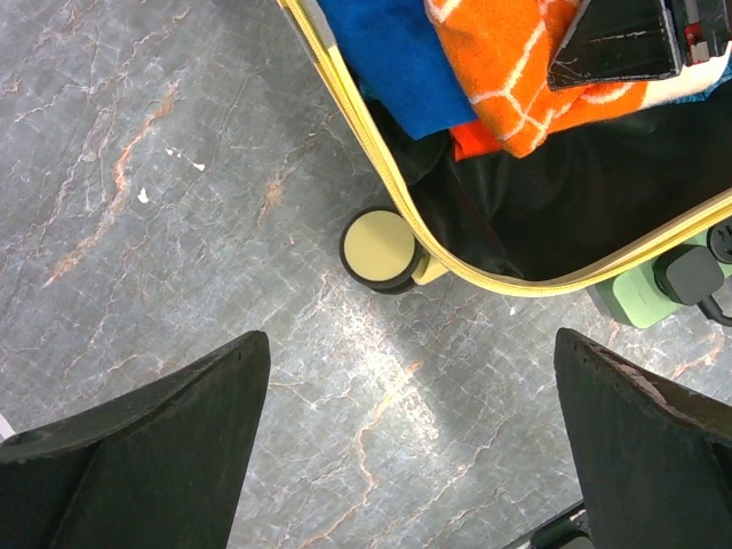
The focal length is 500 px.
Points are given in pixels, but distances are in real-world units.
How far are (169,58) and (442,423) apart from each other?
13.34 inches

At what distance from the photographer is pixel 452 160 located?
1.104 ft

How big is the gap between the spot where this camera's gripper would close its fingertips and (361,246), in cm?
17.7

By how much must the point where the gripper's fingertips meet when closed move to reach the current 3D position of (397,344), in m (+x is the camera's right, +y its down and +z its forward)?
(0.011, 0.035, 0.229)

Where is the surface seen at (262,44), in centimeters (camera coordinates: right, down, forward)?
(-7.4, -16.7, 36.7)

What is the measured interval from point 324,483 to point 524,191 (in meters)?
0.270

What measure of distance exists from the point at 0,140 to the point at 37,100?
0.040 metres

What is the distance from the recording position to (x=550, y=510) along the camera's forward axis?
1.247 ft

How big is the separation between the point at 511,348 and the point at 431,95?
0.196 meters

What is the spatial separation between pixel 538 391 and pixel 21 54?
0.455 meters

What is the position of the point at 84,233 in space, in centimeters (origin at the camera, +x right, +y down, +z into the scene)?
(-20.8, -3.0, 38.8)

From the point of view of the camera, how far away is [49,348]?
15.61 inches

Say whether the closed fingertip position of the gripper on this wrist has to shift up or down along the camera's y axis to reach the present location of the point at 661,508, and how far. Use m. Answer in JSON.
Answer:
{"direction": "down", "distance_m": 0.021}

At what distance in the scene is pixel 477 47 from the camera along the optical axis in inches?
10.31

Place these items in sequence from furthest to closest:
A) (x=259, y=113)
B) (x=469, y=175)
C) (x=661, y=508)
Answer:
(x=259, y=113) > (x=469, y=175) > (x=661, y=508)

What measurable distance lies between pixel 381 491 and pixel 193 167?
28.5 centimetres

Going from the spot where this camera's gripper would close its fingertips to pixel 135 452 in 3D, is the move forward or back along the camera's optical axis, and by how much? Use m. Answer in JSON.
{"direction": "back", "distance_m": 0.067}

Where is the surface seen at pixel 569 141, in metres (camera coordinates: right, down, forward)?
(0.145, -0.095, 0.338)

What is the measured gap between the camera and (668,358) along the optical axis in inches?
14.31

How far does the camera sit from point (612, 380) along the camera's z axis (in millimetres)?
99

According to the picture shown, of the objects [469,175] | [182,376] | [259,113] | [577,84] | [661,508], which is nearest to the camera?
[661,508]

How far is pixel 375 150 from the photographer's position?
25.5cm

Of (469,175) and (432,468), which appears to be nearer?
(469,175)

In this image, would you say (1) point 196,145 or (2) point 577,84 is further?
(1) point 196,145

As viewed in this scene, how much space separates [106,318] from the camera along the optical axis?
0.392m

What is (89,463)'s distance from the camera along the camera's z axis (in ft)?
0.231

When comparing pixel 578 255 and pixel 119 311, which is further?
pixel 119 311
